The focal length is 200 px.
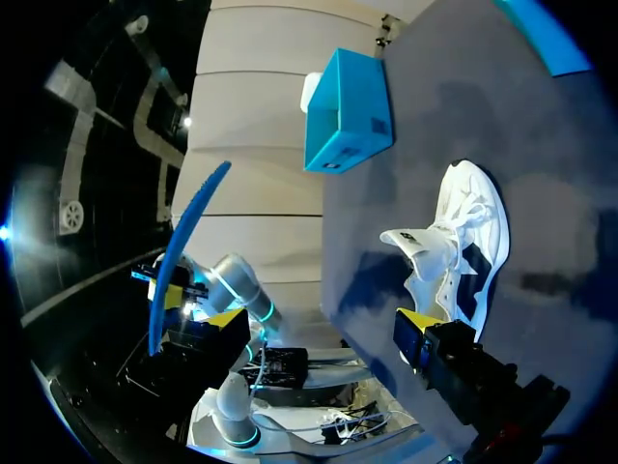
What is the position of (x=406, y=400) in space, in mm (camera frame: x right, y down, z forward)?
(202, 393, 343)

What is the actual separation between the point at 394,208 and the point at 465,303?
29.8 cm

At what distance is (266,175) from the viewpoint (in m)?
1.713

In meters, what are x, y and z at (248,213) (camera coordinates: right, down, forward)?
(-0.604, -0.203, 1.582)

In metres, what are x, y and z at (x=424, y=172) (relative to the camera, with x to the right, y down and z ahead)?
(0.200, -0.128, 0.348)

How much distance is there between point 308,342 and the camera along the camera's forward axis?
82.88 inches

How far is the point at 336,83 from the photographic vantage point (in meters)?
0.548

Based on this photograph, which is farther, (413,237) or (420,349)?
(413,237)

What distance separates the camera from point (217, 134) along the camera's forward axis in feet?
5.250

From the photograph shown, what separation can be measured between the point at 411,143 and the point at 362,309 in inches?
19.17

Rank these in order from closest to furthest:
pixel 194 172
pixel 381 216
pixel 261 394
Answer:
pixel 381 216 < pixel 194 172 < pixel 261 394

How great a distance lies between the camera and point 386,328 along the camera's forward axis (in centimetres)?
46.5

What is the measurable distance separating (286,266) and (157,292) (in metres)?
1.795

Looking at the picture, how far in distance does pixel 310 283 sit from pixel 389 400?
151.2 centimetres

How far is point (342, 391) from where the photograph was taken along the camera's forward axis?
91.61 inches

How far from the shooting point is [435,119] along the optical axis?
0.293m

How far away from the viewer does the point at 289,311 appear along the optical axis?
2.012 meters

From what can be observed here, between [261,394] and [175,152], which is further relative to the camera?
[175,152]

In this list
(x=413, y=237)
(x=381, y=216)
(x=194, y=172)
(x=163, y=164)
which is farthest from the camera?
(x=163, y=164)

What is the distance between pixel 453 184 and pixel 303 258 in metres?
1.741

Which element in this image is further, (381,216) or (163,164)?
(163,164)

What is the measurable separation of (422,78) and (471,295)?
16.63 inches

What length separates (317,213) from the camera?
175.0 centimetres
